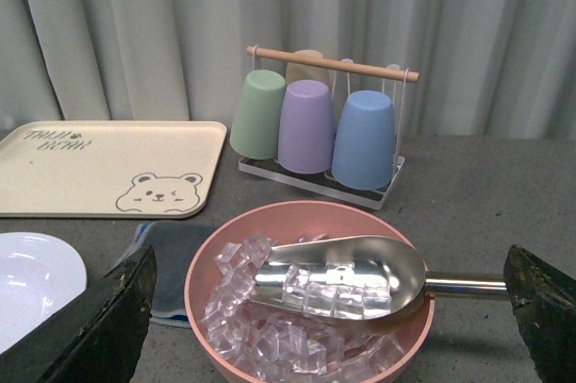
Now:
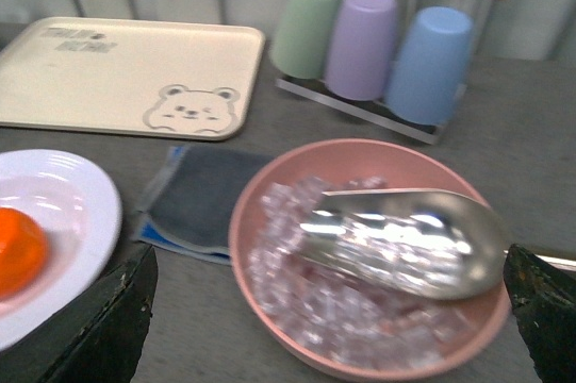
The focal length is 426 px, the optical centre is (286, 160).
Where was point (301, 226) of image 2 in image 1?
[252, 277]
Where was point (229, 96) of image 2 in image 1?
[194, 180]
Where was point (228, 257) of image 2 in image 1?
[187, 318]
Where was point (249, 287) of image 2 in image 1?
[204, 336]
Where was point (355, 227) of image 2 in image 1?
[299, 273]
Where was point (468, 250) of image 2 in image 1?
[398, 285]
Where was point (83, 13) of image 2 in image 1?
[64, 117]
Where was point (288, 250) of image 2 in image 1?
[240, 301]
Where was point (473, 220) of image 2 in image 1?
[400, 258]
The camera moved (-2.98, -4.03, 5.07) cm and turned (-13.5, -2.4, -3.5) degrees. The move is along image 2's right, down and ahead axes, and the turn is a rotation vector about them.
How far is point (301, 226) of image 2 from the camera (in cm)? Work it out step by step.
Same point in image 1: (252, 277)
Lens distortion: small
With the camera's turn undone = (252, 277) rotated by (13.5, 2.4, 3.5) degrees = (267, 172)
Parallax in y = 172 - 226 = -54 px
Pixels from centre = 172 - 160 = 12 px
Depth = (focal length * move down - pixels from centre * move ahead) / parallax = (426 * (-4.03) - 12 * 5.07) / (-54) = (-1716.78 - 60.84) / (-54) = -1777.62 / (-54) = 32.9 cm
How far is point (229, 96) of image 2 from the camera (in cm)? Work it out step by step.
Same point in image 1: (194, 180)
Lens distortion: small
With the camera's turn undone = (194, 180) rotated by (13.5, 2.4, 3.5) degrees = (213, 74)
Parallax in y = 74 - 96 = -22 px
Pixels from centre = 74 - 160 = -86 px
Depth = (focal length * move down - pixels from centre * move ahead) / parallax = (426 * (-4.03) - (-86) * 5.07) / (-22) = (-1716.78 - (-436.02)) / (-22) = -1280.76 / (-22) = 58.2 cm
